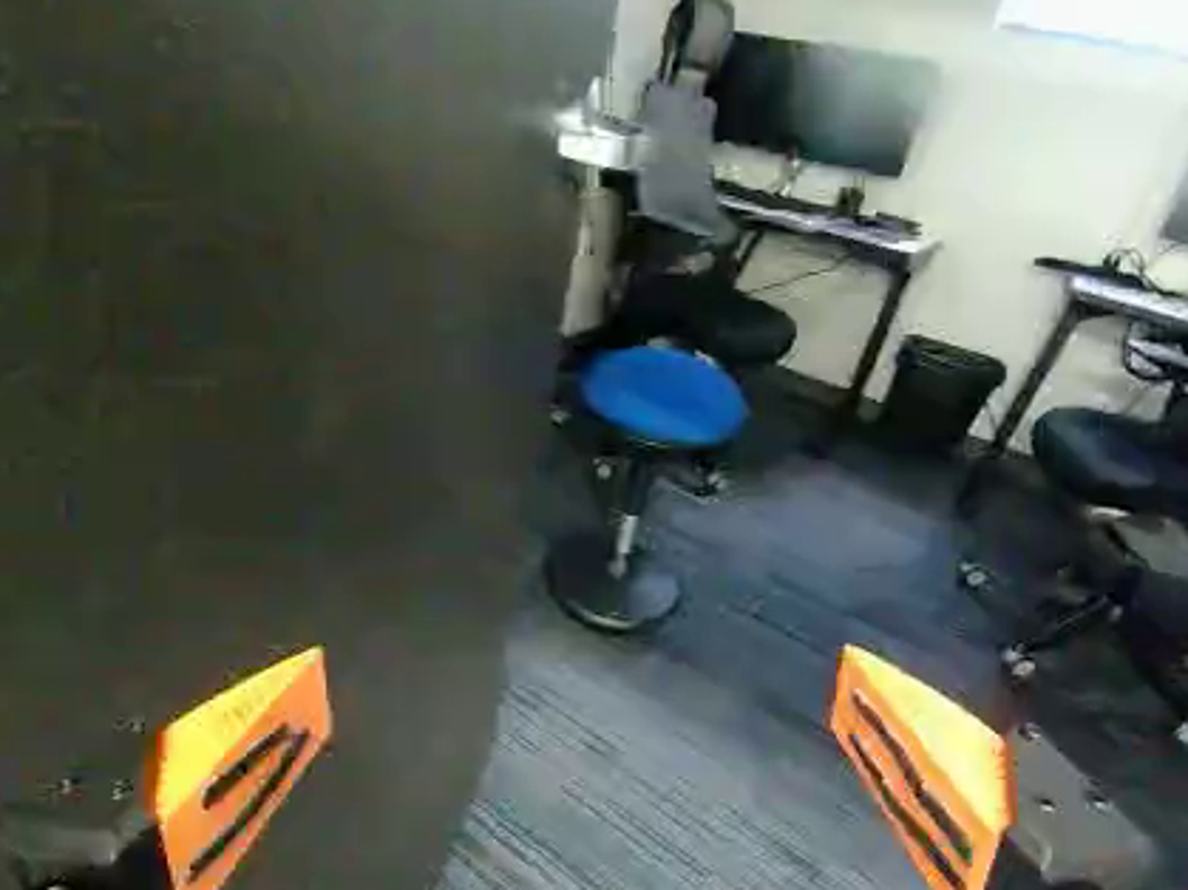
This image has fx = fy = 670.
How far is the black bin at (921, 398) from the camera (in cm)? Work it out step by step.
Actual size ≈ 33.1 cm
Endpoints: (888, 388), (977, 415)
Size in pixels = sqrt((977 - 888)^2 + (415 - 388)^2) = 93 px
Distance from the camera = focal length * actual size / size in pixels = 670 * 33.1 / 93 = 238.5 cm
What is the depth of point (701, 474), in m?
2.18
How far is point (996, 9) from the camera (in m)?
2.14
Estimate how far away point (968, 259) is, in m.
2.47
